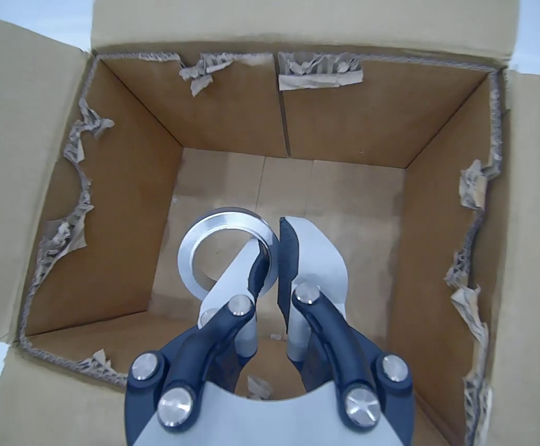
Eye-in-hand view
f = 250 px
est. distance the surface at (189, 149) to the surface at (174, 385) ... 12.8 inches
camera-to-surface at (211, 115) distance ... 10.1 inches
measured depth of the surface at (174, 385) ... 2.4 inches
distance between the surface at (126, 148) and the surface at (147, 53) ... 3.6 inches
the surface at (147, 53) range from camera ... 7.7 inches
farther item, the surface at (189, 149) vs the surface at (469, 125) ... the surface at (189, 149)
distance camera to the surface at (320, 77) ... 6.9 inches
